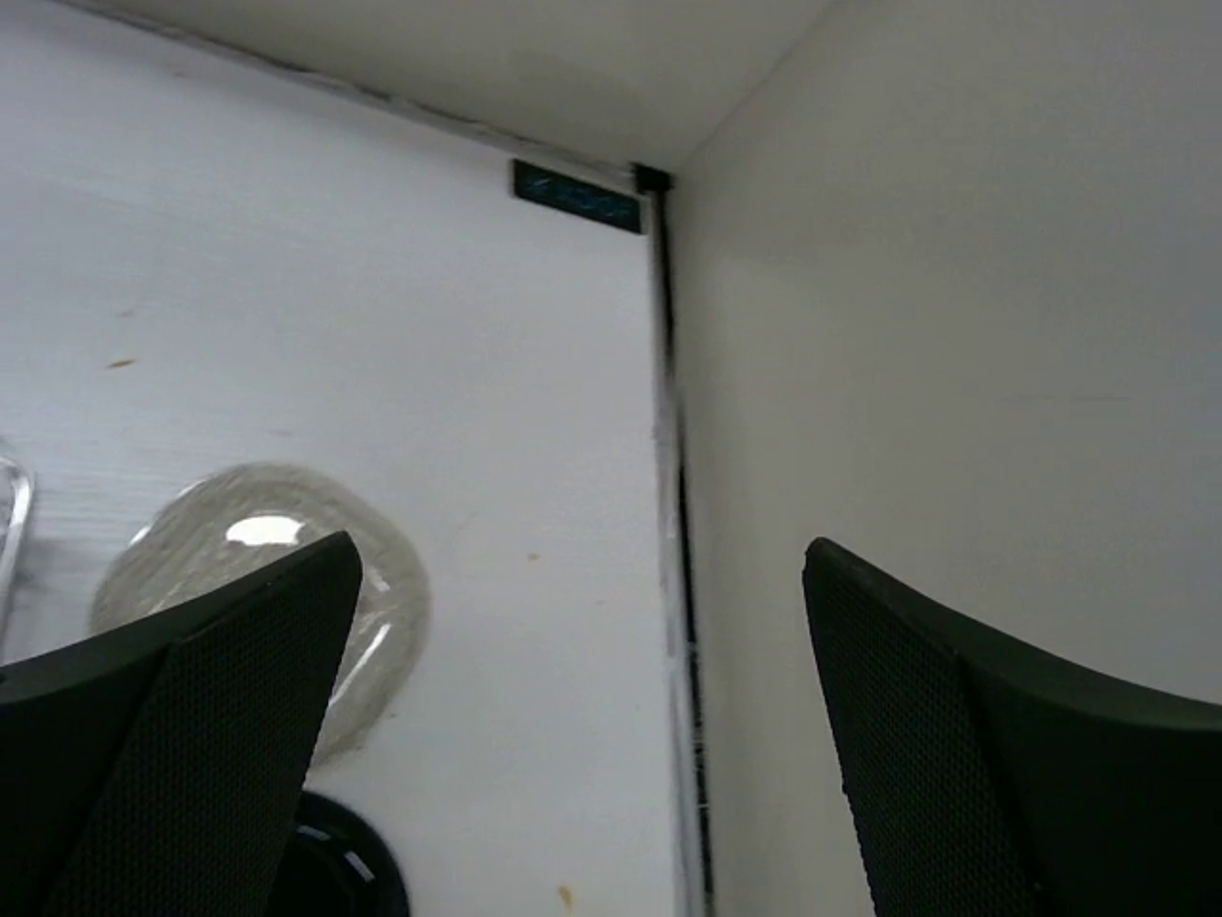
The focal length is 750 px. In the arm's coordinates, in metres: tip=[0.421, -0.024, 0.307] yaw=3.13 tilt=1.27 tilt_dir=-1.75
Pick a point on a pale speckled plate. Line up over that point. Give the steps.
Pale speckled plate: pixel (249, 514)
Spot straight below the gripper: (340, 664)
Error right in the picture ~ -0.055 m
Error up in the picture ~ 0.073 m
Picture right, in the arm's axes = (cos(yaw), sin(yaw)) = (cos(3.13), sin(3.13)) = (-1.000, 0.012)
Picture up, in the arm's axes = (-sin(yaw), cos(yaw)) = (-0.012, -1.000)
Move = error right * picture right + error up * picture up = -0.055 * (-1.000, 0.012) + 0.073 * (-0.012, -1.000) = (0.054, -0.074) m
Goal = tip + move = (0.421, -0.024) + (0.054, -0.074) = (0.475, -0.098) m
Length of the move = sqrt(0.054**2 + (-0.074)**2) = 0.092 m
Already lined up (within 0.02 m)? 0.092 >= 0.02, so no
